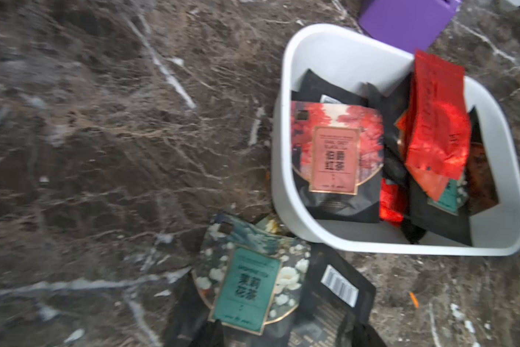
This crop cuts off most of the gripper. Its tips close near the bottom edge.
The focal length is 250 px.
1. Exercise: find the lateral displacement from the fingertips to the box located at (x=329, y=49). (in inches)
Roughly 1.2in to the right.
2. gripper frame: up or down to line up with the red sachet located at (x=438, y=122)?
It's up.
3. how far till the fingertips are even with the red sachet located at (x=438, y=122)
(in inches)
The red sachet located at (x=438, y=122): 5.9in.
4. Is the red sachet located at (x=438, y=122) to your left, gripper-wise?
No.
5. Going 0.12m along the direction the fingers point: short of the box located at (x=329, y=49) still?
Yes.
